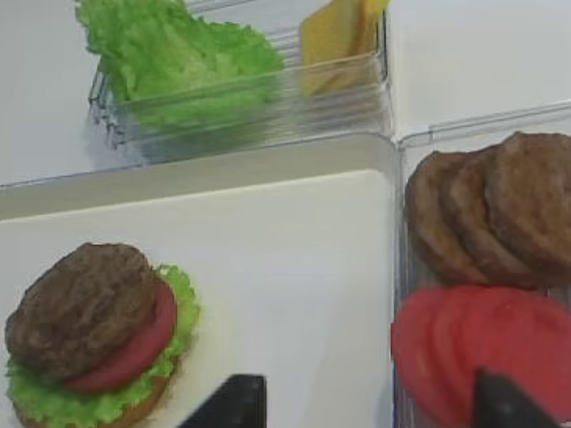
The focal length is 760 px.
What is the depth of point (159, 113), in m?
0.503
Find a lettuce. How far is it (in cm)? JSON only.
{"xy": [157, 50], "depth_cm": 54.2}
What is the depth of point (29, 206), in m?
0.551
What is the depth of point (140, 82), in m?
0.518
